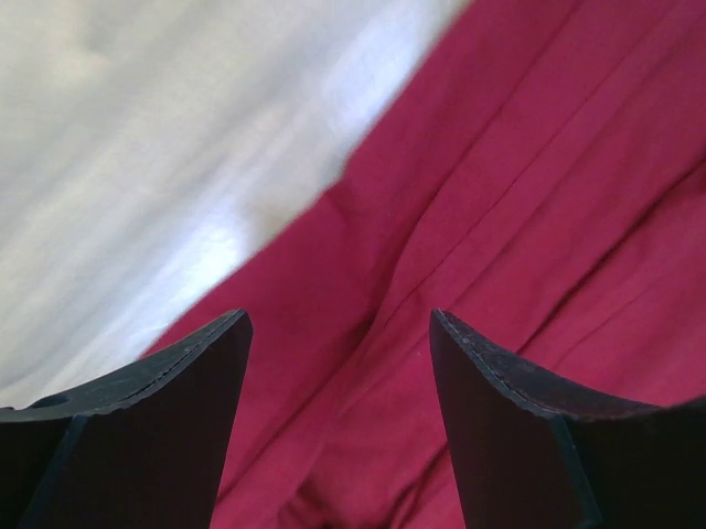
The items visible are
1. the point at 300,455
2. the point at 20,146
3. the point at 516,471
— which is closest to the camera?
the point at 516,471

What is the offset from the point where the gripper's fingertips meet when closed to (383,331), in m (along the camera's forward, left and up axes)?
(0.050, -0.018, -0.012)

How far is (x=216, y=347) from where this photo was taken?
11.5 cm

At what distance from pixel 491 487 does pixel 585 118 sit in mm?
170

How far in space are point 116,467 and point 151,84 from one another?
0.503 ft

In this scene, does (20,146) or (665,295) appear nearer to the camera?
(20,146)

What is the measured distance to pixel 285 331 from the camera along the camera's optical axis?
194 millimetres

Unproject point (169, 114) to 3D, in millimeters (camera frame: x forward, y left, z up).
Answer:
(173, 75, 63)

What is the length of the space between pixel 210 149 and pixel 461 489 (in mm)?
153

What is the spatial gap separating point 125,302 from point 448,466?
170mm

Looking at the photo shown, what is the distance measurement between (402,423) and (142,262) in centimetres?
13.9

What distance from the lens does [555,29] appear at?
18.1 cm

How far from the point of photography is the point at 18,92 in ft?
0.546

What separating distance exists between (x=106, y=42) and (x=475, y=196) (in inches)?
6.39

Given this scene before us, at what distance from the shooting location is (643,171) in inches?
7.71

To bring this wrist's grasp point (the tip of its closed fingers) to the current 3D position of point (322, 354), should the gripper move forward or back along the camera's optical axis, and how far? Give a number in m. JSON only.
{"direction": "forward", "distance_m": 0.049}

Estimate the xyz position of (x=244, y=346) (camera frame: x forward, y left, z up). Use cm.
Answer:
(14.3, 3.7, -2.5)

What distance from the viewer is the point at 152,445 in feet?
0.261

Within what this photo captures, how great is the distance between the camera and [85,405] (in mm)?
70

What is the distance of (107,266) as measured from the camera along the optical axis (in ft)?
0.601

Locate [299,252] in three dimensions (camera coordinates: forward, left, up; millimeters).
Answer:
(188, 25, 8)

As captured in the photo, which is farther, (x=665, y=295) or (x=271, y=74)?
(x=665, y=295)

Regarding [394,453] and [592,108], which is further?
[394,453]

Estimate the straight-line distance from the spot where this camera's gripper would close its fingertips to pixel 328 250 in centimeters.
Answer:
4.7

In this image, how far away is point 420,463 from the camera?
21.1cm

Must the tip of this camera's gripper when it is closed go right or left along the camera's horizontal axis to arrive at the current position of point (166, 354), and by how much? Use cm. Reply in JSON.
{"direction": "left", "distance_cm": 3.9}

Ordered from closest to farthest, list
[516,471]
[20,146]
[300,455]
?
[516,471], [20,146], [300,455]
